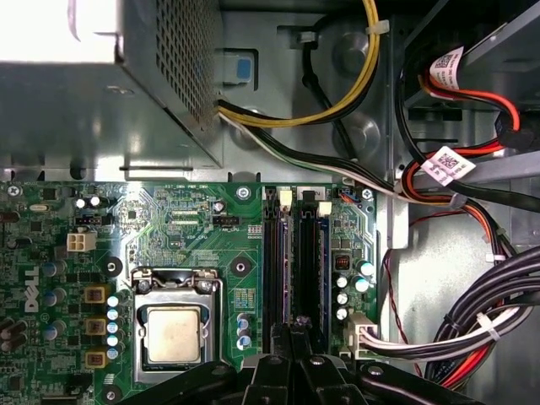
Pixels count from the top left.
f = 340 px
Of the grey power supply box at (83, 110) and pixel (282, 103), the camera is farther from pixel (282, 103).
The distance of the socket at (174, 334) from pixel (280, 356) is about 0.106 m.
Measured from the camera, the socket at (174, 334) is 0.190 m away.
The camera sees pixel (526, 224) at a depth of 0.155 m.
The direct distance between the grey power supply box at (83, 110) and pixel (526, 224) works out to 0.185 m.
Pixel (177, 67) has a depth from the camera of 0.094 m.
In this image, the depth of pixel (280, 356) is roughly 0.105 m.
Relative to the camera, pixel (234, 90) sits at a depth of 0.209 m.
